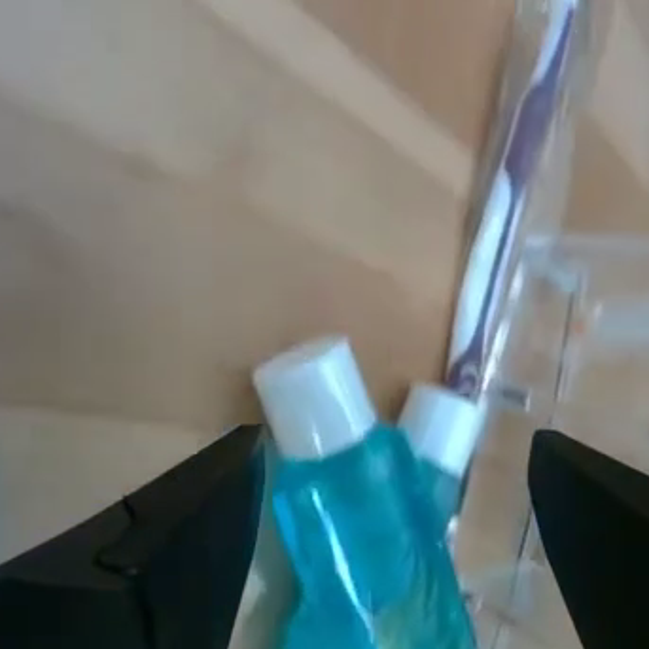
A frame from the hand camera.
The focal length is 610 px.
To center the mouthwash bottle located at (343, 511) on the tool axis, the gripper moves 0.9 cm left and 2.3 cm down.
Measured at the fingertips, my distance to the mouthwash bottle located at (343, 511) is 1 inch.
